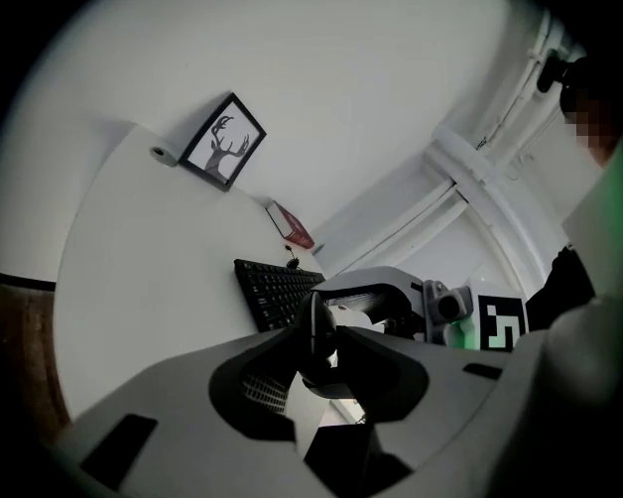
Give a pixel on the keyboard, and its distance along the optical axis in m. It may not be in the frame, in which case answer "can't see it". 276,290, 0.25m
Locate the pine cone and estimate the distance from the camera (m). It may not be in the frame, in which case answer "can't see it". can't see it
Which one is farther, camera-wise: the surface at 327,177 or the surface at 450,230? the surface at 450,230
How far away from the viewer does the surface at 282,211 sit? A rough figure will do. 0.61m
